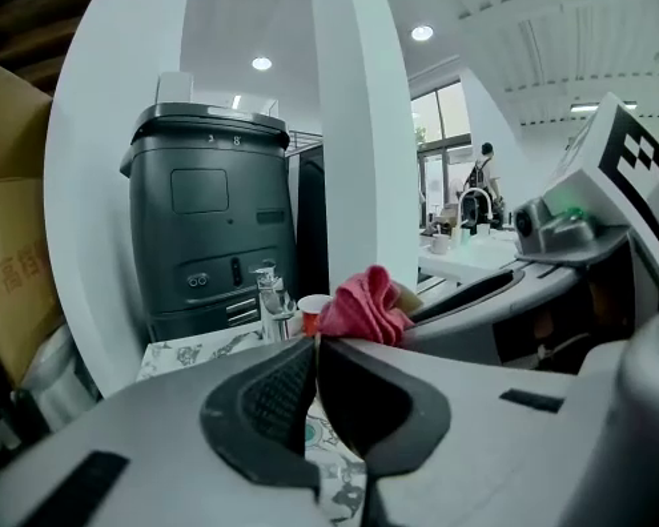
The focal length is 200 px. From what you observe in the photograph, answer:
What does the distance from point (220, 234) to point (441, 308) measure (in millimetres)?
563

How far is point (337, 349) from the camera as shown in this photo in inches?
3.81

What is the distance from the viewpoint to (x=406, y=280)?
0.631m

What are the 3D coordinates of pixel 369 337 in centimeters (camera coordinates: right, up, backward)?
(2.2, -4.1, -10.9)

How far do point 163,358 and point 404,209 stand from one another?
66.2 centimetres

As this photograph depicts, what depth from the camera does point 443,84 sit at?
3.591 metres

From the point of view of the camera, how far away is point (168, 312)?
0.470 m

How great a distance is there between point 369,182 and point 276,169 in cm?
33.8

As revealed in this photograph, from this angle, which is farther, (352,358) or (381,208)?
(381,208)

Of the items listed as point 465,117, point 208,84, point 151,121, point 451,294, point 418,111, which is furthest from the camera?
point 418,111

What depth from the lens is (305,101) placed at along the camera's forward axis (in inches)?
147.78

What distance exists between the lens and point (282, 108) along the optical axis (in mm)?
3797

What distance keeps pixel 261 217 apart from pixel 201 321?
0.369 metres

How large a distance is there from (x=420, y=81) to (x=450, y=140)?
178.9cm

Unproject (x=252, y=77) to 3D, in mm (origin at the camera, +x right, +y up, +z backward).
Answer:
(-1525, 3742, -2878)

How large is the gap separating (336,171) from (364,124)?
17.7 cm

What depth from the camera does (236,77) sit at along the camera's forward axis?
9.082 feet

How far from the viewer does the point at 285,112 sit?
3.903 m

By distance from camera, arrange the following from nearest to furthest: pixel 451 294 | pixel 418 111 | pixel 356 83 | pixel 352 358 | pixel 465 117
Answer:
1. pixel 352 358
2. pixel 451 294
3. pixel 356 83
4. pixel 465 117
5. pixel 418 111

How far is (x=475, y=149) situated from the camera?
387.7 cm

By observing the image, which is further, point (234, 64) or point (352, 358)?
point (234, 64)

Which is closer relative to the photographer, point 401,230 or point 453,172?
point 401,230

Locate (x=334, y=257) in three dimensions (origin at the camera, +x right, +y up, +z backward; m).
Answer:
(0.019, 0.021, -0.710)
